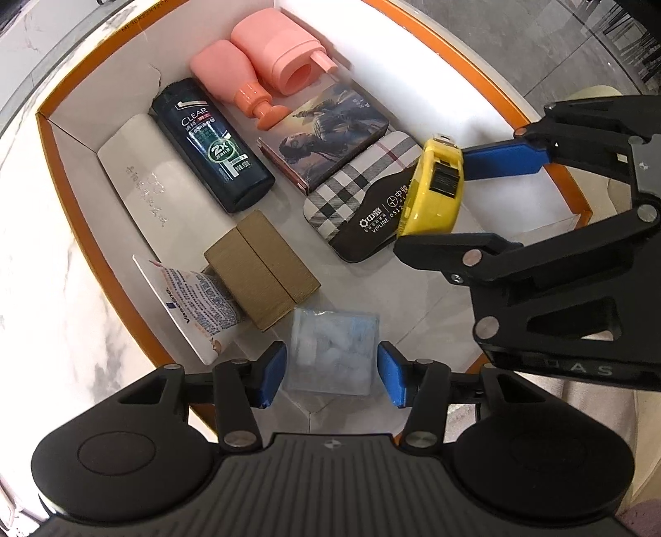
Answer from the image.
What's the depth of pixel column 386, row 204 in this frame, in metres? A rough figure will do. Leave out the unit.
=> 0.20
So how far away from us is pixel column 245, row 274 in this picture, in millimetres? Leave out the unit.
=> 160
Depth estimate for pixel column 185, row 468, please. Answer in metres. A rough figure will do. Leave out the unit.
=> 0.05
